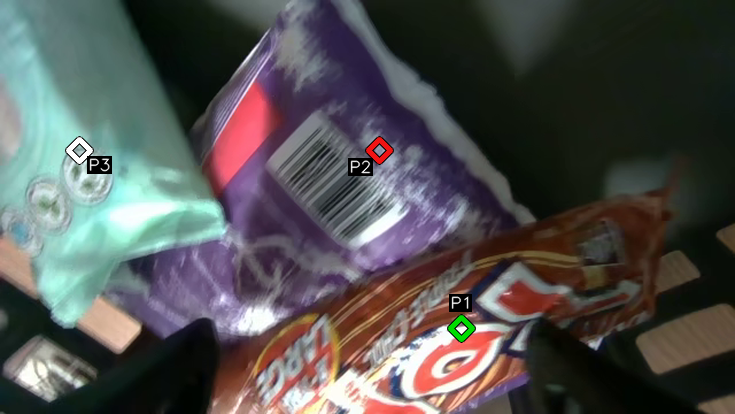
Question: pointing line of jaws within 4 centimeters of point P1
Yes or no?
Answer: yes

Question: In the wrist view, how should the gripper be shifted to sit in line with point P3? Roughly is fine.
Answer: left 8 centimeters, up 4 centimeters

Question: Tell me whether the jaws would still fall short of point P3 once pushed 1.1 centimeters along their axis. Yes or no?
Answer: yes

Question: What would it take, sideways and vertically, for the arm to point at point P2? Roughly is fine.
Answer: right 0 centimeters, up 4 centimeters

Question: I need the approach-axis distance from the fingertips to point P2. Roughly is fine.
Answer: 2 centimeters

